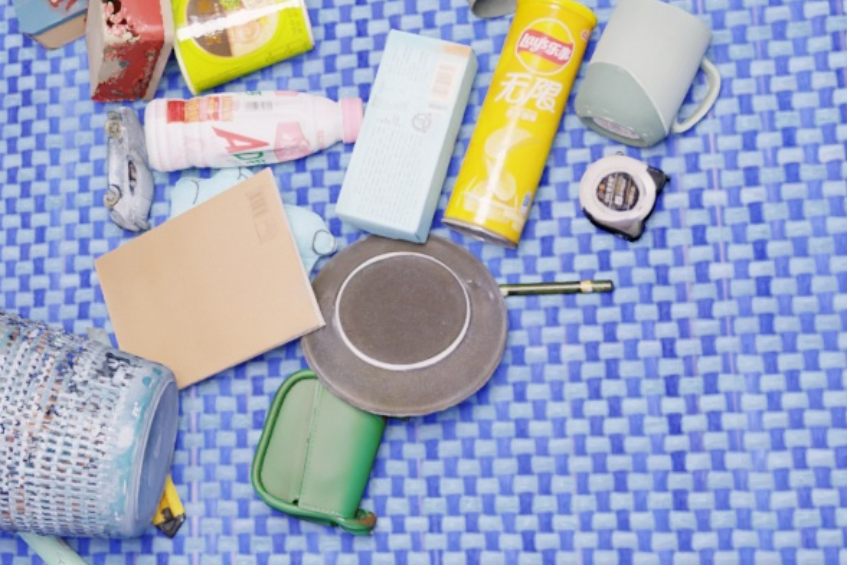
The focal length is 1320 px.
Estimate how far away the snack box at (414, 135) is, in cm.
114.6
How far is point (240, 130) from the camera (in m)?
1.173
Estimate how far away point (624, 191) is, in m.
1.108
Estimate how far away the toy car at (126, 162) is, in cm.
124.9
